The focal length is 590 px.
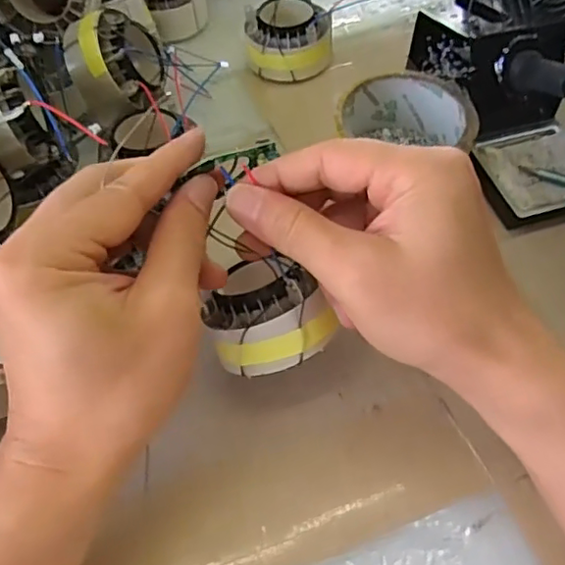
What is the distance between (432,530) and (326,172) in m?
0.172

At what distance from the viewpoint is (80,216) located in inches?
8.18

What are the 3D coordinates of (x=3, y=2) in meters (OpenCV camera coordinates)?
(-0.183, -0.184, 0.390)

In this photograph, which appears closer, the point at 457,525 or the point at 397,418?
the point at 457,525

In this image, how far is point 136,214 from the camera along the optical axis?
8.77 inches

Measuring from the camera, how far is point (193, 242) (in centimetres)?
23.5

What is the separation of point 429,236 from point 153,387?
114mm

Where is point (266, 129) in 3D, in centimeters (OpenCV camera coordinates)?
(-1.2, -11.1, 42.9)

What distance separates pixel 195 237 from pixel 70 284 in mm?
56

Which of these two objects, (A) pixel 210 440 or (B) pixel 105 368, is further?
(A) pixel 210 440

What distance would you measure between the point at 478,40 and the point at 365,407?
9.00 inches

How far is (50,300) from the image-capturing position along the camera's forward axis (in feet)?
0.643

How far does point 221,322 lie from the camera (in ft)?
0.948

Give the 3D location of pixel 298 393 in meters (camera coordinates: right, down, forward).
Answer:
(0.009, 0.059, 0.314)

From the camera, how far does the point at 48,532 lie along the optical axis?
202 millimetres

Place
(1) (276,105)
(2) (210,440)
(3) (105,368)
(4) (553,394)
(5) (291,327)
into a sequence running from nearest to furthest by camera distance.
(3) (105,368)
(4) (553,394)
(5) (291,327)
(2) (210,440)
(1) (276,105)

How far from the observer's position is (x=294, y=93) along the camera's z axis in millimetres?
444

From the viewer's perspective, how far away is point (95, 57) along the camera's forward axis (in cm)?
36.3

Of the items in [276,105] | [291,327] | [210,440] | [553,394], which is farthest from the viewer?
[276,105]

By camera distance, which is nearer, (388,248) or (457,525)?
(388,248)

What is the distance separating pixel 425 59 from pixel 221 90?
6.08 inches

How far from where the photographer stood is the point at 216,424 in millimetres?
307

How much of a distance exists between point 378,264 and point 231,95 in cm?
27.7
